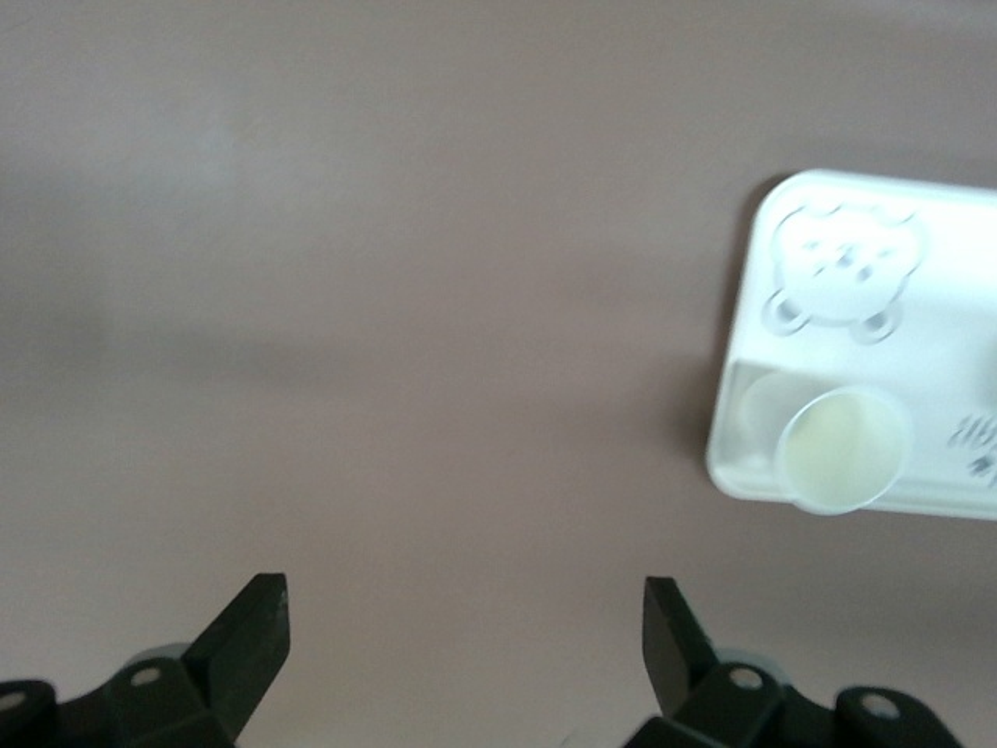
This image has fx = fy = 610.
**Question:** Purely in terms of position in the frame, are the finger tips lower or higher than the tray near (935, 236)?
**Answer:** Lower

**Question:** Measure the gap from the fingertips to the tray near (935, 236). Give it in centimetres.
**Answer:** Roughly 40.5 centimeters

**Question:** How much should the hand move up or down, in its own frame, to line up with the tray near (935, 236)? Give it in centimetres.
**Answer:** 13.7 centimeters up

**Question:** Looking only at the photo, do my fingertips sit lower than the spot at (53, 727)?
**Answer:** No

